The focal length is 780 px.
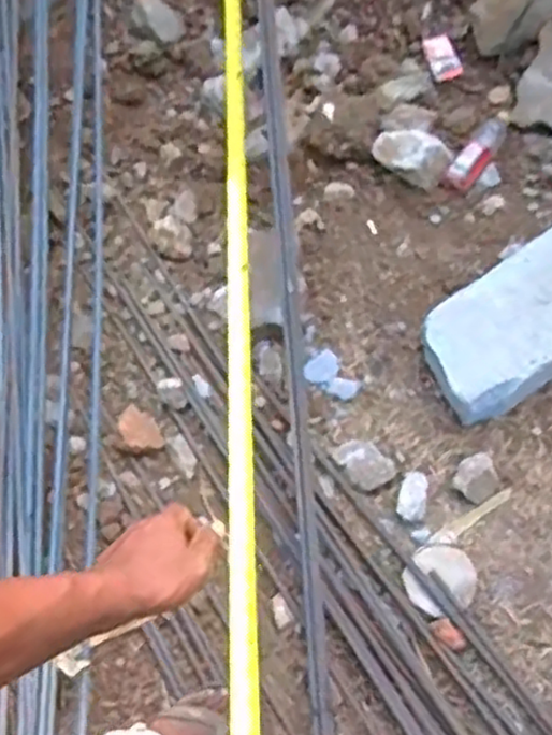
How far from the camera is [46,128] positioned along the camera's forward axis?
1.720 metres

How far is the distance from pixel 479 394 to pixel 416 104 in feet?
2.432

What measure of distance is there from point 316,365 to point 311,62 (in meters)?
0.781

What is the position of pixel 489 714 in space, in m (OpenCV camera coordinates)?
(0.320, 0.519, 1.144)

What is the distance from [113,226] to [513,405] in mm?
885

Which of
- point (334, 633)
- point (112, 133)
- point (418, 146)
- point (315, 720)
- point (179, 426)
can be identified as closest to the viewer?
point (315, 720)

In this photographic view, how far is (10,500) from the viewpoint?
1344 millimetres

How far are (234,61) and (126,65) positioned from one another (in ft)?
3.060

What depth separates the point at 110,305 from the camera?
1577 millimetres

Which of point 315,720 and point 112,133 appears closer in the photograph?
point 315,720

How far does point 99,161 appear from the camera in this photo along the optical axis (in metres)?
1.647

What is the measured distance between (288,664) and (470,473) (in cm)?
43.0

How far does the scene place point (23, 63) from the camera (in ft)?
5.758

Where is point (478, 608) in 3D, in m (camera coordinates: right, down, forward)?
(0.320, 0.381, 1.215)

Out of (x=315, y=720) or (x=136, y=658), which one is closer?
(x=315, y=720)

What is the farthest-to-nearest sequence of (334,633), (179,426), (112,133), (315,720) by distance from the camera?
1. (112,133)
2. (179,426)
3. (334,633)
4. (315,720)

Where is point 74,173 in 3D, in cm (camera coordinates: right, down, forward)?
(-41.5, -39.9, 165.6)

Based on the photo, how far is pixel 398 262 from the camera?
1569 millimetres

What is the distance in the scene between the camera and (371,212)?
1.642m

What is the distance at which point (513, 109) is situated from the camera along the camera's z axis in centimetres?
167.1

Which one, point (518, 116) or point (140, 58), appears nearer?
point (518, 116)

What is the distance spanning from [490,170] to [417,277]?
0.922ft

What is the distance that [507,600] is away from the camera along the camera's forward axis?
4.003 ft
